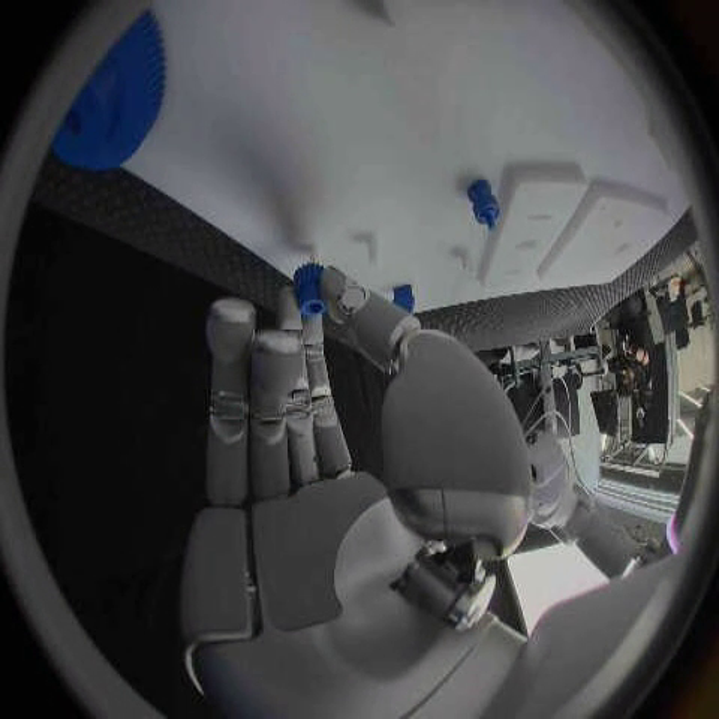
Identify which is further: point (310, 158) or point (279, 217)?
point (279, 217)

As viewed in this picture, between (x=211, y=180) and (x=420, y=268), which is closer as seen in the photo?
(x=211, y=180)

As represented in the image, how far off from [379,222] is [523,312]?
30.6 centimetres

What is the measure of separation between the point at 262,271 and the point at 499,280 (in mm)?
227

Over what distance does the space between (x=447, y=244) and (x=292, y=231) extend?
109mm

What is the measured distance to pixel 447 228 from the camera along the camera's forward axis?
0.12 meters

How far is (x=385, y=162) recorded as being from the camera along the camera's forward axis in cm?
7.7

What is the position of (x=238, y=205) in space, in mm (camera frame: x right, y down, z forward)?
(-63, -67, 88)

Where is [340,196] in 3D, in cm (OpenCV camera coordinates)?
(-0.7, -6.9, 9.5)

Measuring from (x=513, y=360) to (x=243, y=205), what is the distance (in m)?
1.33

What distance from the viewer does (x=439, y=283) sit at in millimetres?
188

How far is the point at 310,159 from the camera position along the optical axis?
0.07 metres

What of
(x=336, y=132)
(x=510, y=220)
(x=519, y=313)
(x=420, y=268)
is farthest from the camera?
(x=519, y=313)

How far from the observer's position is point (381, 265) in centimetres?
15.8

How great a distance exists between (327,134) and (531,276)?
218mm

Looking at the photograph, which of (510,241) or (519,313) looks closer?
(510,241)

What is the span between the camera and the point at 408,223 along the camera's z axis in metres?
0.12

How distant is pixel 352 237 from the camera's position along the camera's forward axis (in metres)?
0.12

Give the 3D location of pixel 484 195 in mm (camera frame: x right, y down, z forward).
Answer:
(67, -67, 78)

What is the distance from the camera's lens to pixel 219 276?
149 millimetres

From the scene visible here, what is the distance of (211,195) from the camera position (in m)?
0.08

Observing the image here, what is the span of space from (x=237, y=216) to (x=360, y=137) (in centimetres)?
7.7

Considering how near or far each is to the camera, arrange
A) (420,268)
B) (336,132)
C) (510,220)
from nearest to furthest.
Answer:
(336,132) → (510,220) → (420,268)
